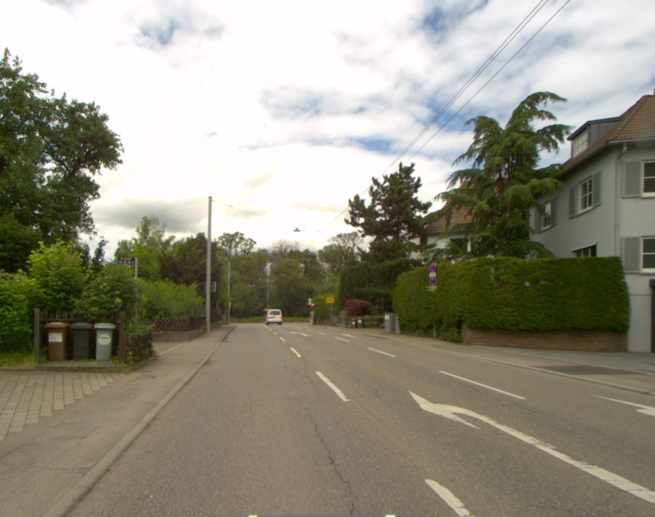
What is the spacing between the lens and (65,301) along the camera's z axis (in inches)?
357

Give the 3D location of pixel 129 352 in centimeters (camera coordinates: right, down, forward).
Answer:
(-468, 218, 871)

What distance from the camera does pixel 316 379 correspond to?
28.9 ft

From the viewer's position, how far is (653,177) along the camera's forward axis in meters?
18.9

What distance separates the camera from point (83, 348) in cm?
854

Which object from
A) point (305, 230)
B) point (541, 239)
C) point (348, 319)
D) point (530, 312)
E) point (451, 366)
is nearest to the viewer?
point (451, 366)

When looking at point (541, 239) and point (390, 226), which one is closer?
point (541, 239)

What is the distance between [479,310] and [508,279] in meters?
1.63

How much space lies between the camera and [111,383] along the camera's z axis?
7759mm

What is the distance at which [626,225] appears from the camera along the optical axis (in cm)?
1856

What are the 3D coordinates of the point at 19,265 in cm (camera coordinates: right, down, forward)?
(-1070, 16, 1248)

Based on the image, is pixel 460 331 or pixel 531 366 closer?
pixel 531 366

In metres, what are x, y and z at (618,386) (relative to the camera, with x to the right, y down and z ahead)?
(5.83, 2.72, 9.38)

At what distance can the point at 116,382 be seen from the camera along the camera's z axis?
793 cm

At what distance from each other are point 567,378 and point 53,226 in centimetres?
1757

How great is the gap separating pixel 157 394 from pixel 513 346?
15220 mm

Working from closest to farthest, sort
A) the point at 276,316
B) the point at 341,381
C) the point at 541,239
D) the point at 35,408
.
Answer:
the point at 35,408 < the point at 341,381 < the point at 541,239 < the point at 276,316

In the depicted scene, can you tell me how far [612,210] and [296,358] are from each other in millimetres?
14330

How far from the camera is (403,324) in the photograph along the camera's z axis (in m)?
25.3

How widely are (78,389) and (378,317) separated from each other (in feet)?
109

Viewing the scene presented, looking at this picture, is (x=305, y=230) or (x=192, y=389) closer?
(x=192, y=389)

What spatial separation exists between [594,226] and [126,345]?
774 inches

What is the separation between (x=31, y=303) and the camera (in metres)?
8.90
